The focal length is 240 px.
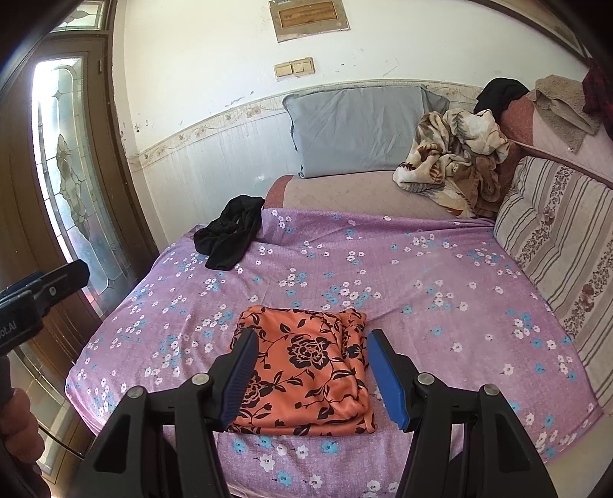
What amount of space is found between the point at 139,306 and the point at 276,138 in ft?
2.899

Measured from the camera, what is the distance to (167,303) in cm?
63.8

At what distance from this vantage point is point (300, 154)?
845mm

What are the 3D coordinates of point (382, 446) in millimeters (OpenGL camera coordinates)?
(99, -244, -246)

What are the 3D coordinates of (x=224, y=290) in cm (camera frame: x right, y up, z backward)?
(-24.9, -6.1, -65.0)

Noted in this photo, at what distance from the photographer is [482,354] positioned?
0.321m

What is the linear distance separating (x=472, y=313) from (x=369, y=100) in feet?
2.674

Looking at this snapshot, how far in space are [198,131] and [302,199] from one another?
0.713 m

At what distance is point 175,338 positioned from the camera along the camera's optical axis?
1.624ft

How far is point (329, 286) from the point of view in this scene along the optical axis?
1.956 feet

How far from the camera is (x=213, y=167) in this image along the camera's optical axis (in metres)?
1.042

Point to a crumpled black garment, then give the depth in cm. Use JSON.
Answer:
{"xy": [230, 238], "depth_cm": 80.6}

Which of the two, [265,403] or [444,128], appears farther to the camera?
[444,128]

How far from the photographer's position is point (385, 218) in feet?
2.356

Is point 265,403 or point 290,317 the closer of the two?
point 265,403

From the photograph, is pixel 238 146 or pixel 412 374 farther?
pixel 238 146

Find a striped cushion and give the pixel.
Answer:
(556,238)

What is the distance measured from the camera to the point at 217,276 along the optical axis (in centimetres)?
72.6

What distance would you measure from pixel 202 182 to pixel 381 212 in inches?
36.44
